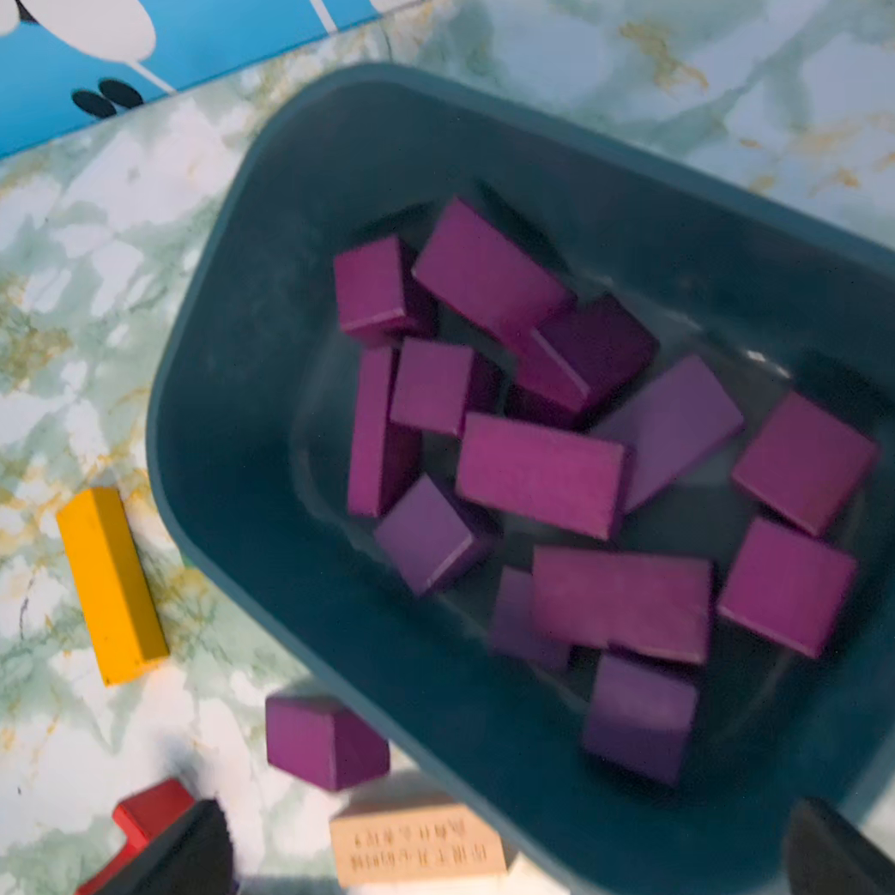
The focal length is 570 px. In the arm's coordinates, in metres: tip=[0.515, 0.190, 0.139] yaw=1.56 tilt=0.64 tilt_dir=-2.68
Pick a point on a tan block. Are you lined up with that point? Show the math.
Tan block: pixel (428, 838)
Where the gripper would land if lowered vertically: (589, 706)
Error right in the image ≈ -0.064 m
Error up in the image ≈ -0.054 m
Image right, in the arm's axes = (cos(yaw), sin(yaw)) = (cos(1.56), sin(1.56)) = (0.011, 1.000)
Image up, in the arm's axes = (-sin(yaw), cos(yaw)) = (-1.000, 0.011)
Move = error right * image right + error up * image up = -0.064 * (0.011, 1.000) + (-0.054) * (-1.000, 0.011) = (0.053, -0.065) m
New position = tip + move = (0.515, 0.190) + (0.053, -0.065) = (0.568, 0.125) m
Distance to move = sqrt(0.053^2 + (-0.065)^2) = 0.084 m
Lined up (within 0.02 m)? 0.084 >= 0.02, so no
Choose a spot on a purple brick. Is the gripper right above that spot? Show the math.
Purple brick: pixel (806, 462)
Where the gripper would land if lowered vertically: (589, 706)
Error right in the image ≈ 0.062 m
Error up in the image ≈ 0.069 m
Image right, in the arm's axes = (cos(yaw), sin(yaw)) = (cos(1.56), sin(1.56)) = (0.011, 1.000)
Image up, in the arm's axes = (-sin(yaw), cos(yaw)) = (-1.000, 0.011)
Move = error right * image right + error up * image up = 0.062 * (0.011, 1.000) + 0.069 * (-1.000, 0.011) = (-0.068, 0.063) m
New position = tip + move = (0.515, 0.190) + (-0.068, 0.063) = (0.447, 0.253) m
Distance to move = sqrt((-0.068)^2 + 0.063^2) = 0.093 m
Lined up (within 0.02 m)? 0.093 >= 0.02, so no
